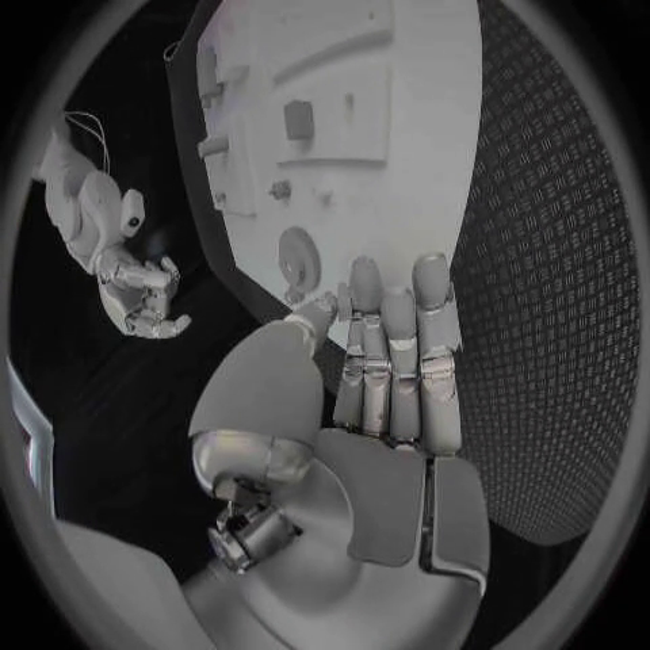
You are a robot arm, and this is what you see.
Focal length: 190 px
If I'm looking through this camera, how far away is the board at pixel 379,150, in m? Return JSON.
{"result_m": 0.089}

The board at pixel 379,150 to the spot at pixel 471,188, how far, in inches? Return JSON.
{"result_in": 2.3}

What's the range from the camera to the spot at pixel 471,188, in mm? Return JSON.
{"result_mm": 74}

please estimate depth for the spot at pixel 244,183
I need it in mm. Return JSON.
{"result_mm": 193}

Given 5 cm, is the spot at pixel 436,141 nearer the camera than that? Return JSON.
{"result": false}

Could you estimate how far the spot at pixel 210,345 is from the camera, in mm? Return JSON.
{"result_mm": 986}

